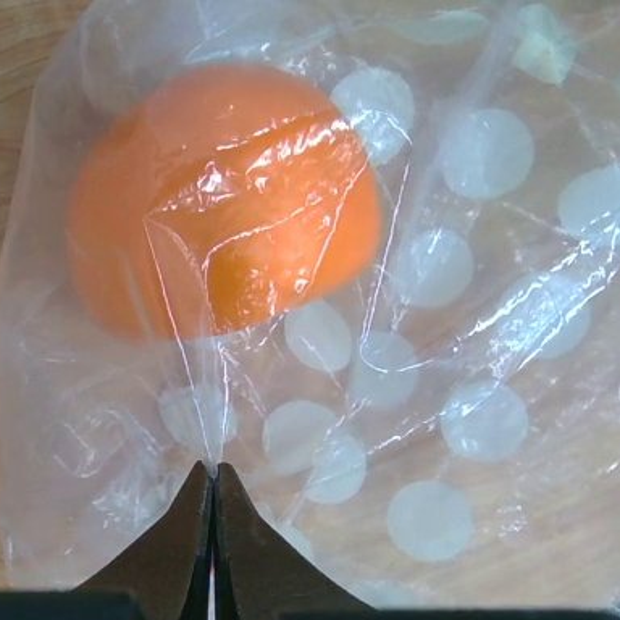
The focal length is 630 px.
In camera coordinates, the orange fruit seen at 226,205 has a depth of 13.2 cm.
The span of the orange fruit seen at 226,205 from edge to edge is 7.0 cm.
